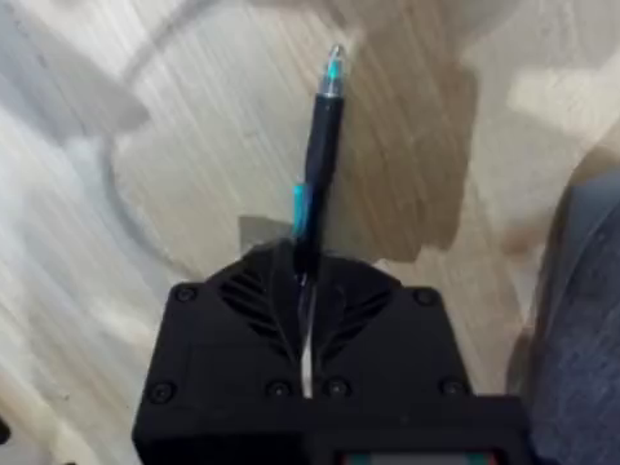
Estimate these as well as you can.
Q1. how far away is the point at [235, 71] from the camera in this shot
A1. 17.7 cm

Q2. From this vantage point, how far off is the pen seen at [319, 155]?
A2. 18.5 cm

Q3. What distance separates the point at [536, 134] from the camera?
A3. 17.2 cm

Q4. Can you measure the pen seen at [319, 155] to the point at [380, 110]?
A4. 2.9 cm

